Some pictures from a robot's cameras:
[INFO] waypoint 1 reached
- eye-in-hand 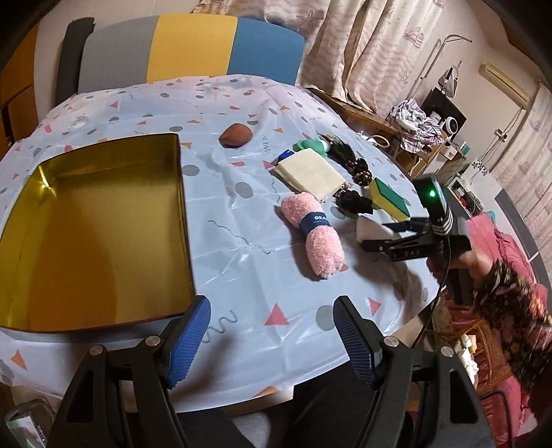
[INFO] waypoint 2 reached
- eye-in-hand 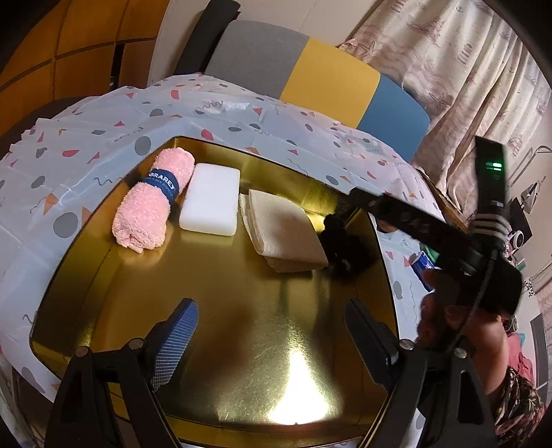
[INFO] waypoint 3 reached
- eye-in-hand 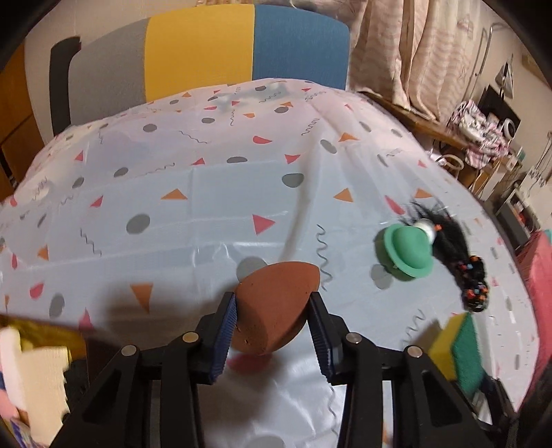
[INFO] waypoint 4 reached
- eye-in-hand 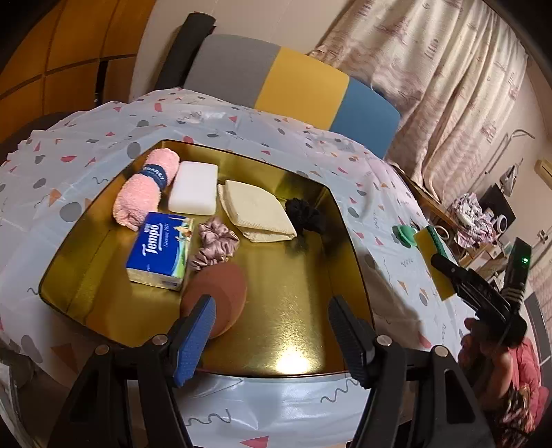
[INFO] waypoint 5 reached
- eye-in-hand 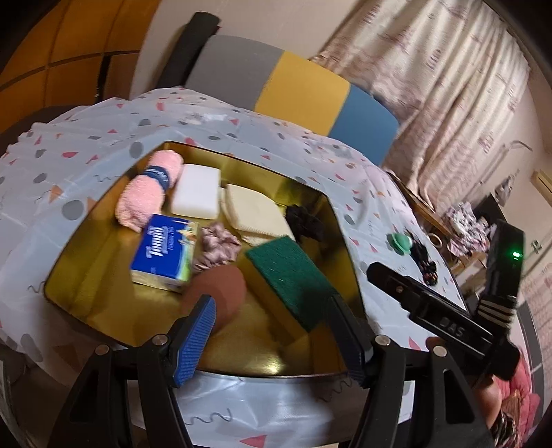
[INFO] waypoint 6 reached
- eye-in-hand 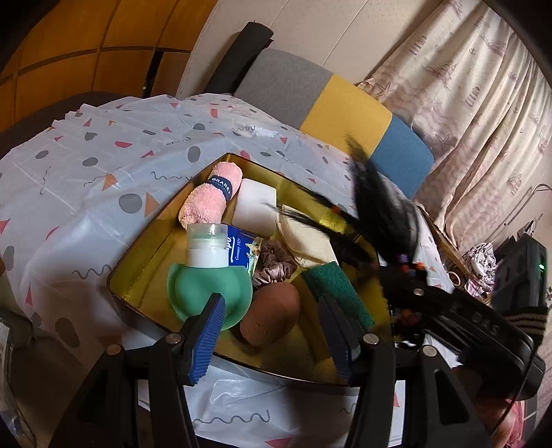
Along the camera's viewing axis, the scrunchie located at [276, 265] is 21.9 cm out.
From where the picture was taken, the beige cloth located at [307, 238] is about 28.0 cm away.
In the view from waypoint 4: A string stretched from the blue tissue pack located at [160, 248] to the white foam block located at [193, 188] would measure 10.6 cm.
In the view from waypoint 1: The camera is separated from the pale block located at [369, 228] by 31.3 cm.
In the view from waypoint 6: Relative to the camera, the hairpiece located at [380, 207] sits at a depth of 14.8 cm.
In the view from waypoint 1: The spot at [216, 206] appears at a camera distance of 27.5 cm.
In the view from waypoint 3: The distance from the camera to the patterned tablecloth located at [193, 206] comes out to 22.5 cm.
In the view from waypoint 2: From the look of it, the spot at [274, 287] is 20.4 cm from the camera.
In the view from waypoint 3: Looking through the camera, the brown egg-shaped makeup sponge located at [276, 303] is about 10.6 cm away.
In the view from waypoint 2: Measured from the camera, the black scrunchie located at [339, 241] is 24.0 cm away.
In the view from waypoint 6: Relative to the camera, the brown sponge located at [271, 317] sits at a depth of 17.3 cm.
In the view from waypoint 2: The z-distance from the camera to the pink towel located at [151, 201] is 16.5 cm.
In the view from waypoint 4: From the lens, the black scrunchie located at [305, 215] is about 27.6 cm away.
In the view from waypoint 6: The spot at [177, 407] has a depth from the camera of 4.2 cm.
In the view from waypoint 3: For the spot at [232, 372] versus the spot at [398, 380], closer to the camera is the spot at [398, 380].
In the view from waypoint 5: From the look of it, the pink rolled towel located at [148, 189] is 19.8 cm from the camera.
